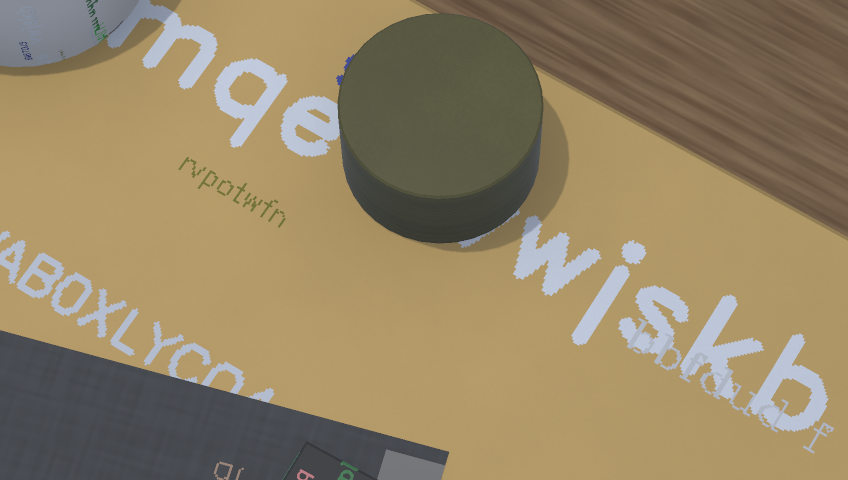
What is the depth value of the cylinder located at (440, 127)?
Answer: Roughly 26.8 inches.
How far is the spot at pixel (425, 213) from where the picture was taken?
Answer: The depth is 26.9 inches.
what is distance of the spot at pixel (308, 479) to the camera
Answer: 23.4 inches or so.
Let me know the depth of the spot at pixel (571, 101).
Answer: Maybe 28.3 inches.
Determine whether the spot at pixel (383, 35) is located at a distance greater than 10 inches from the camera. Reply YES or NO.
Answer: YES
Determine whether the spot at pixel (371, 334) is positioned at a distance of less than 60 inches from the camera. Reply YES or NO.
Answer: YES
